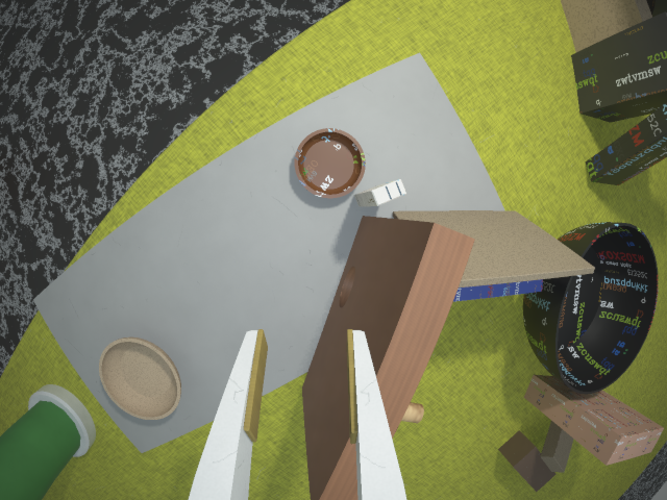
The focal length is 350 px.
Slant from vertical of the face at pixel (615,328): 15 degrees
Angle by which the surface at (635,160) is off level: 70 degrees
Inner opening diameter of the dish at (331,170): 2.1 inches
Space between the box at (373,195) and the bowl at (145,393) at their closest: 8.3 inches
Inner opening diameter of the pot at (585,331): 6.6 inches
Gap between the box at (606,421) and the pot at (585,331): 0.5 inches
